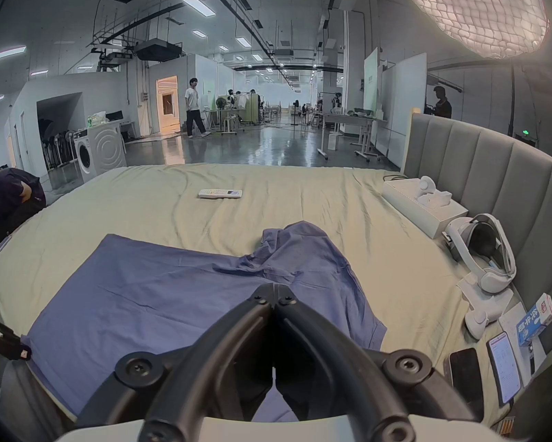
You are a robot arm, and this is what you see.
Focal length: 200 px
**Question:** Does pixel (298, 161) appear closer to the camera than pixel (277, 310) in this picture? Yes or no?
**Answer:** no

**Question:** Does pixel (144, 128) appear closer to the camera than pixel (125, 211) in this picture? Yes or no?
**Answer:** no

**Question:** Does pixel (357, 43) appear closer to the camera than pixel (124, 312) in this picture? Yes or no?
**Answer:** no

